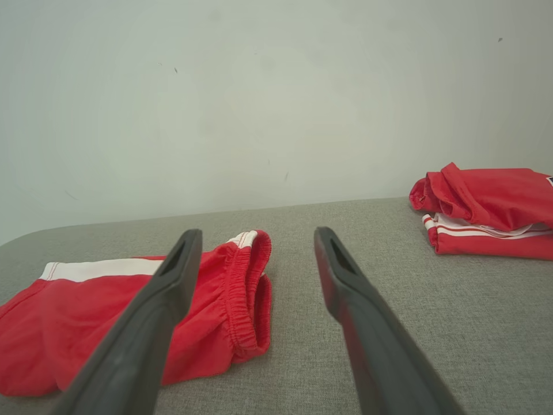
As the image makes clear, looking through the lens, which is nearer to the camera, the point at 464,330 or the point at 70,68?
the point at 464,330

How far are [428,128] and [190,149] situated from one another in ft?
1.523

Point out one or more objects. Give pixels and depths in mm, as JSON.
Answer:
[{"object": "jersey", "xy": [521, 211], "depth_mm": 278}, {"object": "garment", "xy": [90, 310], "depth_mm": 232}]

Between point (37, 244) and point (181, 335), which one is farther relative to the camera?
point (37, 244)

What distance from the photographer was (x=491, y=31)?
44.0cm

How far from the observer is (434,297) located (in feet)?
0.783

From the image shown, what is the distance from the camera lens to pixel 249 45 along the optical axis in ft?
1.609

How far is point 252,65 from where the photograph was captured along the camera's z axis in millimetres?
504

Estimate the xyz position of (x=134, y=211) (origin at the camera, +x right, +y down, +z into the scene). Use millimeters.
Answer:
(-350, 11, 677)

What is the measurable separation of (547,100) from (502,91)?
0.078m

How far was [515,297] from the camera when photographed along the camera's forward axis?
22.5 cm

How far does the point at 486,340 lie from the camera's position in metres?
0.199

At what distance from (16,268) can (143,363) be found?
478mm

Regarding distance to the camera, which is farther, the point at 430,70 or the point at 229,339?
the point at 430,70

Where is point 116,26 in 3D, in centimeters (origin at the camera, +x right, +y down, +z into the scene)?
(-29.9, -33.6, 50.1)

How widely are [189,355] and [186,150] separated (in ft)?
1.577

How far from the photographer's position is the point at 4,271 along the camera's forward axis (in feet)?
1.248

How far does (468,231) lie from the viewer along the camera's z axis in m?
0.285
